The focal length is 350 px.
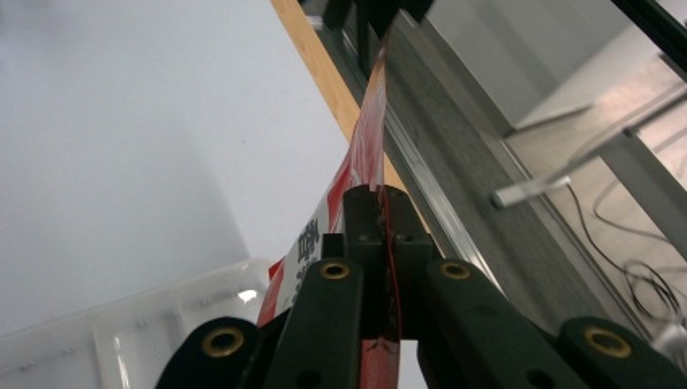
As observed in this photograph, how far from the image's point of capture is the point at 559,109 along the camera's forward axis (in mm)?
1723

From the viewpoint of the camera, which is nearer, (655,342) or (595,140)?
(655,342)

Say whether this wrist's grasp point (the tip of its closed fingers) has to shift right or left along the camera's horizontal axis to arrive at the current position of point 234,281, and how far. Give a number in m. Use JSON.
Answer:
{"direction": "left", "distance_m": 0.112}

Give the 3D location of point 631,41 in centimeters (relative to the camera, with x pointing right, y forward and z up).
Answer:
(108.3, 131.4, 57.4)

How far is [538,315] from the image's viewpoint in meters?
1.271

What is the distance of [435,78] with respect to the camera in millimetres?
1708

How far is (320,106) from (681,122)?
1866 millimetres

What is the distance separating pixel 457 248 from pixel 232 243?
3.561 ft

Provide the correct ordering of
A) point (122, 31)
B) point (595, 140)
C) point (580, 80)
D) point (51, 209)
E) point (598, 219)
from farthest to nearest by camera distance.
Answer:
1. point (595, 140)
2. point (598, 219)
3. point (580, 80)
4. point (122, 31)
5. point (51, 209)

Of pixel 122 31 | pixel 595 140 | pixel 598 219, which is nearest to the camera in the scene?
pixel 122 31

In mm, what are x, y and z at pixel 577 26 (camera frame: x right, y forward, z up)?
(869, 1293, 620)

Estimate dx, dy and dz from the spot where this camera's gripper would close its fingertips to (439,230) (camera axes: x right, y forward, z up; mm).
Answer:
(349, 1185, -129)

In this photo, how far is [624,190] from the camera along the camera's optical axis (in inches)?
70.94

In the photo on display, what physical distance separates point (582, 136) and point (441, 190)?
1.097m

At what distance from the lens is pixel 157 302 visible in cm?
30.6

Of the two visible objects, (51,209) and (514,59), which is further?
(514,59)

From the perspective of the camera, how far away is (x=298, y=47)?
535mm

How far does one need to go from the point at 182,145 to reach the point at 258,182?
9.1 centimetres

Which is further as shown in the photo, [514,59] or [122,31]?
[514,59]

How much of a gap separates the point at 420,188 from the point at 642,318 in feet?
3.518

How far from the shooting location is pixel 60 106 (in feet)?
1.173

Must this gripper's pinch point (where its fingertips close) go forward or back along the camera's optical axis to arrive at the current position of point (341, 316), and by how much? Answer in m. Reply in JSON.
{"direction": "back", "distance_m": 0.053}

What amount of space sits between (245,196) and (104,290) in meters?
0.151

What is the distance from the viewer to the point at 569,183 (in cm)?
168.2

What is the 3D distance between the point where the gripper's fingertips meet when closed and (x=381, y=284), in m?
0.033

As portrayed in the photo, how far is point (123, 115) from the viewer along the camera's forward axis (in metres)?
0.376

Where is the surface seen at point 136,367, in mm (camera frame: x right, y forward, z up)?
(-166, 281, -139)
